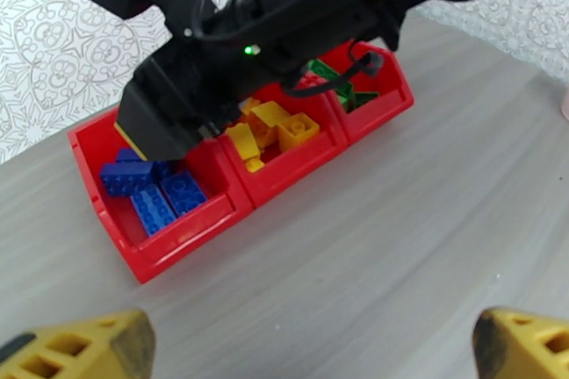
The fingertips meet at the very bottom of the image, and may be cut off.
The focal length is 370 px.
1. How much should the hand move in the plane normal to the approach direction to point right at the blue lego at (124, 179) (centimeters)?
The alignment correction needed for the blue lego at (124, 179) in the gripper's frame is 18.8 cm to the left and 9.3 cm down.
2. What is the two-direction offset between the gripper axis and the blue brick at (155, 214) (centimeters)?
In the gripper's frame, pointing the fingers straight at the blue brick at (155, 214) calls for a shift of 14.1 cm to the left and 10.9 cm down.
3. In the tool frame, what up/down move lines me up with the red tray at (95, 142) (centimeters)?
The up/down move of the end effector in its own frame that lines it up with the red tray at (95, 142) is 5.9 cm down.
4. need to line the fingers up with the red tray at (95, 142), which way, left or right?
Left, I think.
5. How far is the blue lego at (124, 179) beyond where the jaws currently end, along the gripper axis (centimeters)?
Around 24.3 cm forward.
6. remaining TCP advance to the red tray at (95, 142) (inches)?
Close to 10.3 in.
